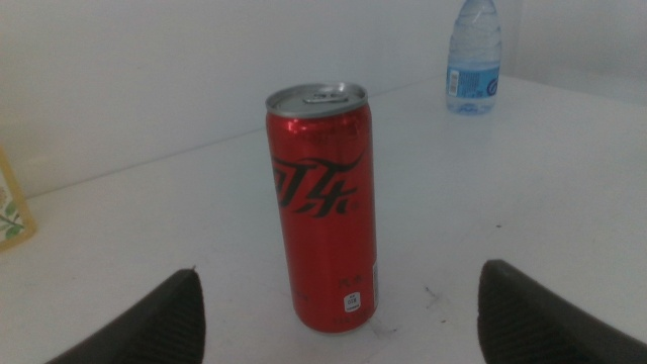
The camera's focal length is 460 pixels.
to point at the red can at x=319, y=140 how must the gripper move in left right and up down
Answer in centimetres.
0.6 cm to the left; 1.0 cm up.
